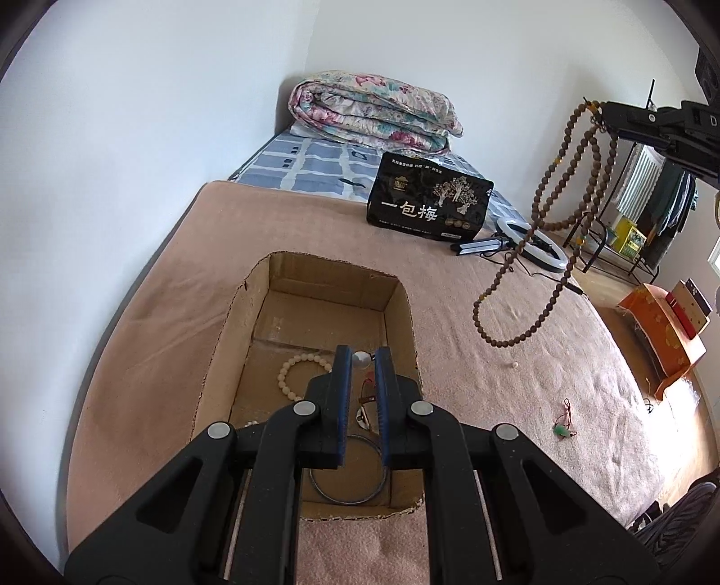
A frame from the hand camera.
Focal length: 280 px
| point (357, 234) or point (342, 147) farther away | Point (342, 147). |
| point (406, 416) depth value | 0.077 metres. |
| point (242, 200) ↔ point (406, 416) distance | 0.526 metres. |
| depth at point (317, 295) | 0.352 metres. |
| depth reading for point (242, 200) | 0.494 metres. |
